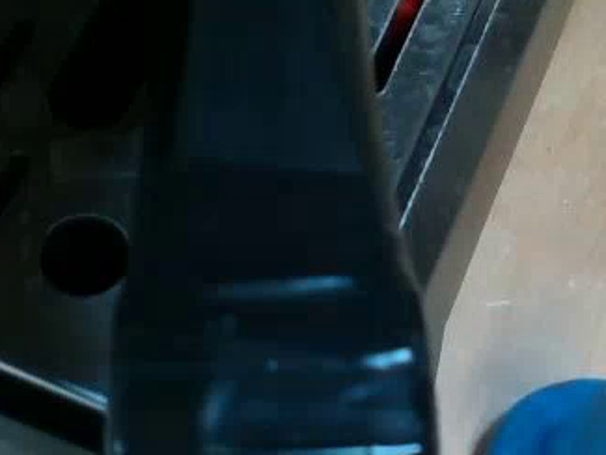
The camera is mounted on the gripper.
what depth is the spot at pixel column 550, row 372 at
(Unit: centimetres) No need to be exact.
The spot at pixel column 550, row 372 sits about 29 centimetres away.
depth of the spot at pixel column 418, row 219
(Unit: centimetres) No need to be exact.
Estimated at 25 centimetres.
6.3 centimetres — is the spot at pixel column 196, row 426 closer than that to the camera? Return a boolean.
False
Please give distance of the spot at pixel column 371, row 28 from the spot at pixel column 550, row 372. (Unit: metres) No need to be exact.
It comes to 0.10 metres.
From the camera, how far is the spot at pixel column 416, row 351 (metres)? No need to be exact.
I'd say 0.09 metres.
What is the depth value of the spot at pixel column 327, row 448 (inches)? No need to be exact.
Its depth is about 3 inches.
